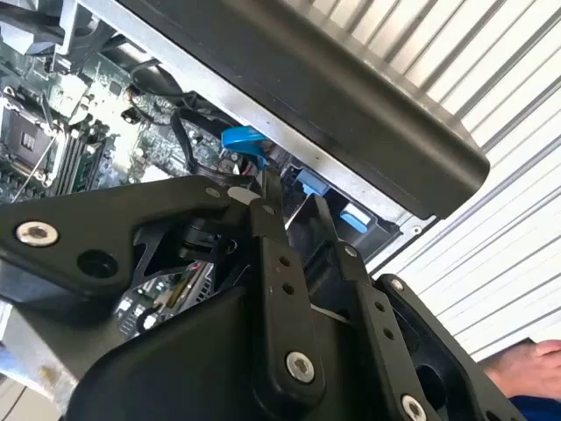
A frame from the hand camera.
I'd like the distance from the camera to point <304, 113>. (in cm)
About 15 cm from the camera.
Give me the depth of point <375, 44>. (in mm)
Roughly 281 mm.
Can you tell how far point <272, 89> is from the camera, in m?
0.15 m, roughly.
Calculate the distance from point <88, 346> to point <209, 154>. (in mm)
The distance is about 292 mm.
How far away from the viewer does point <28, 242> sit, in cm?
I'd say 6 cm.
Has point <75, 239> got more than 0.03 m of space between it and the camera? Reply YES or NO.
YES
